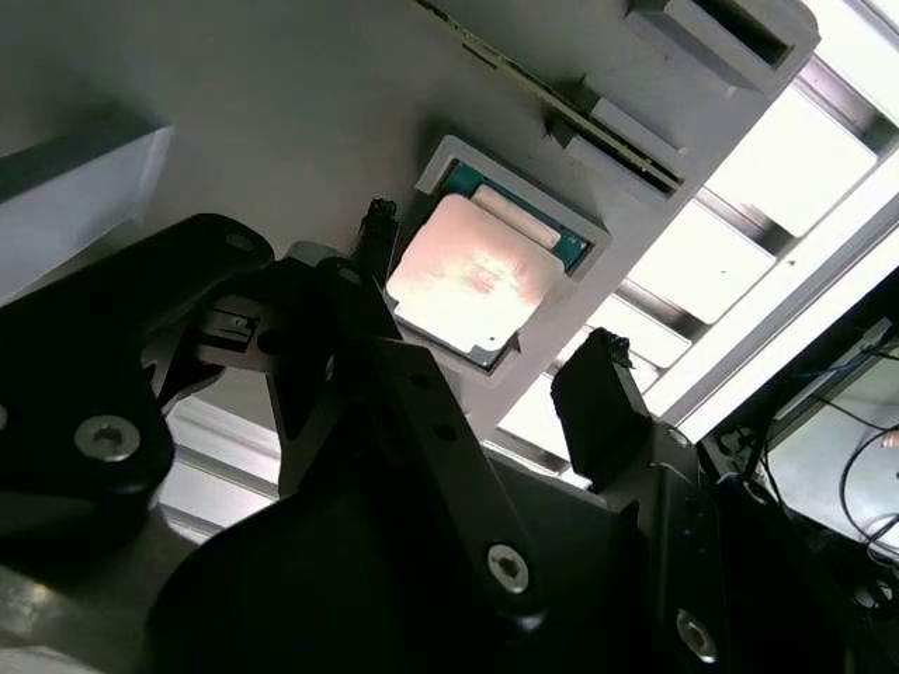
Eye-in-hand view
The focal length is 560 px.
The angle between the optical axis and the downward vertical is 34 deg.
